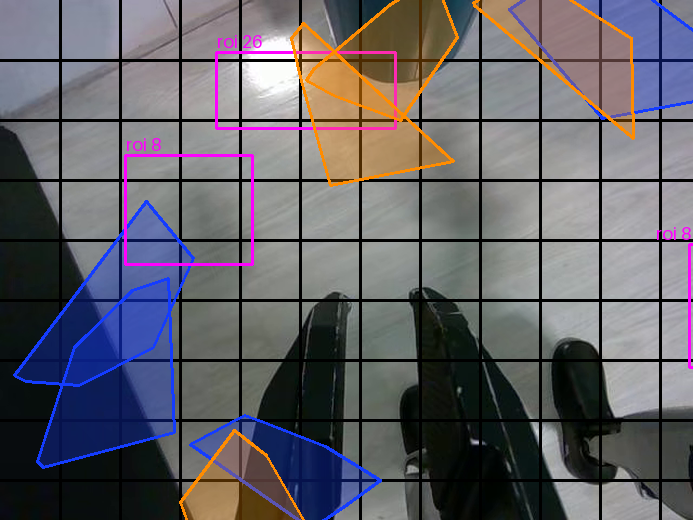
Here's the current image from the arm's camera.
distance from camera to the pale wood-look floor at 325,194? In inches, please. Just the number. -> 27.6
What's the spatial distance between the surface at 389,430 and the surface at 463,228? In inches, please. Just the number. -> 12.8
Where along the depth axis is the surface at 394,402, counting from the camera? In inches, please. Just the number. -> 26.0
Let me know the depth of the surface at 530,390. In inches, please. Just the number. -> 25.4
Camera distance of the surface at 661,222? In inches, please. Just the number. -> 25.5
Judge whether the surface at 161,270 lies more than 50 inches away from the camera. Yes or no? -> no
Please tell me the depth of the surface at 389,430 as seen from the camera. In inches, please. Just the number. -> 25.8
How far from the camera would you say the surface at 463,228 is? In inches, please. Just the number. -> 26.8
